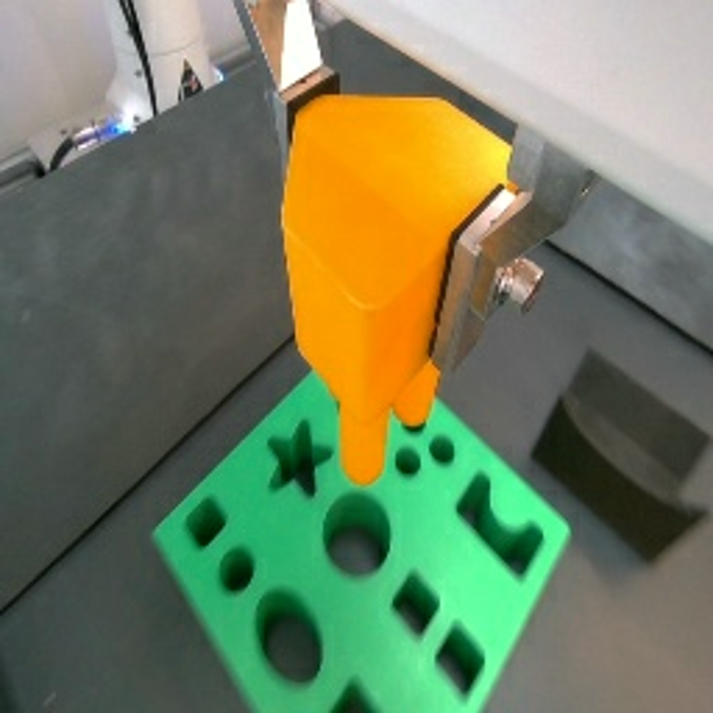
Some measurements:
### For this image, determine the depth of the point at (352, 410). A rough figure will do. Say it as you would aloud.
One hundred thirty-three millimetres

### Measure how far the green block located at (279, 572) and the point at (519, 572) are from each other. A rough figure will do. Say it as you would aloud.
Two hundred one millimetres

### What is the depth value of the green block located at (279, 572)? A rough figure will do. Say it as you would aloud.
Three hundred nineteen millimetres

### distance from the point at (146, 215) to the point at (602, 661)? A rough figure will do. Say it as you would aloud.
Four hundred seventy millimetres

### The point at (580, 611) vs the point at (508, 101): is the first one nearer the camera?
No

